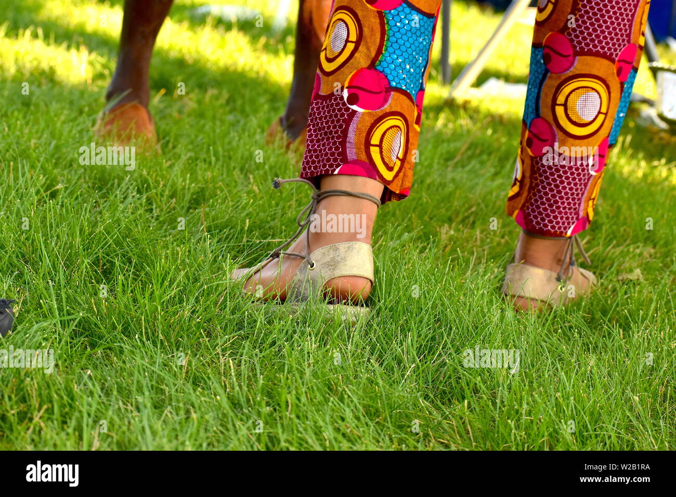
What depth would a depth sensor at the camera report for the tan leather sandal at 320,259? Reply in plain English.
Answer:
Measured from the camera, the tan leather sandal at 320,259 is 121.3cm away.
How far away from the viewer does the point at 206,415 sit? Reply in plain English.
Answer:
Relative to the camera, the point at 206,415 sits at a depth of 102.0cm.
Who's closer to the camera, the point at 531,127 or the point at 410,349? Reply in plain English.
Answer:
Weighing the point at 531,127 against the point at 410,349 for camera distance, the nearer is the point at 410,349.
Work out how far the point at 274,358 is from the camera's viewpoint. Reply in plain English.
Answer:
The distance from the camera to the point at 274,358 is 113.1cm.
